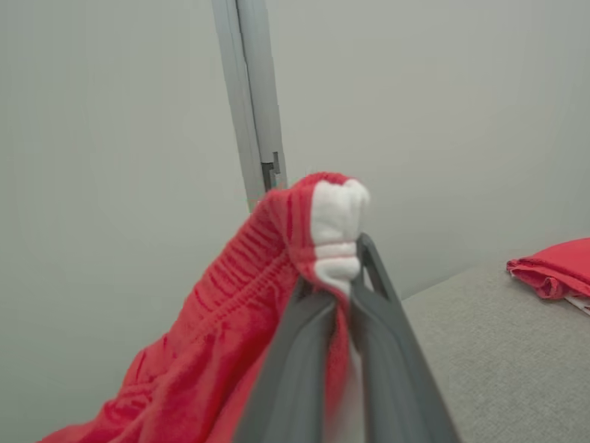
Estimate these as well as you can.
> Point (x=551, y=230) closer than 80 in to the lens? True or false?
True.
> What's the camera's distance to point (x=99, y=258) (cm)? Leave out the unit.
51.5
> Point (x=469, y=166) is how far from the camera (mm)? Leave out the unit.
716
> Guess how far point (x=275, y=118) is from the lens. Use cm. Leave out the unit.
54.5
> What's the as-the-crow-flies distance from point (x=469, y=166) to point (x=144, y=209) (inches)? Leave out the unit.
23.6
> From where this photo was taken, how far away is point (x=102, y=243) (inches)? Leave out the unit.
20.1
